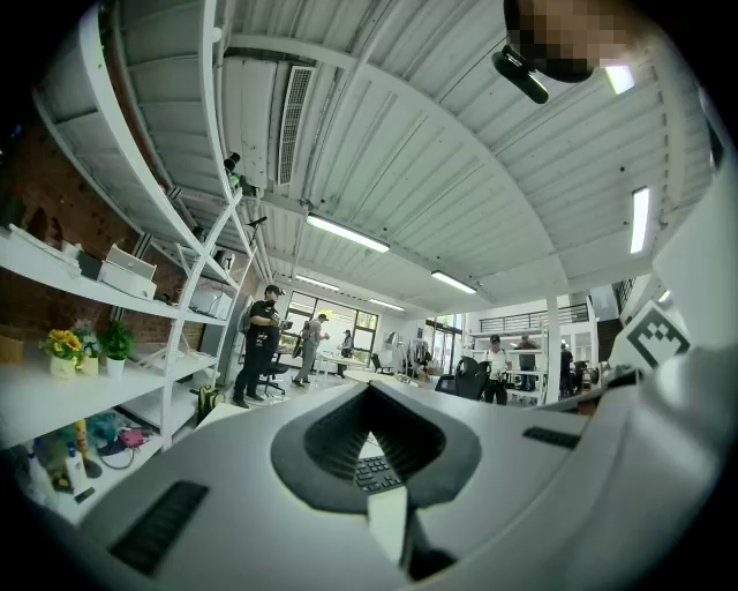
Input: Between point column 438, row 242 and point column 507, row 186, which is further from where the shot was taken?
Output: Point column 438, row 242.
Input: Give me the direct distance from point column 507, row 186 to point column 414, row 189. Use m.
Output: 1.02 m.
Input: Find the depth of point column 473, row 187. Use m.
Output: 1.60 m.
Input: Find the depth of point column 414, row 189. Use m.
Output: 1.84 m.
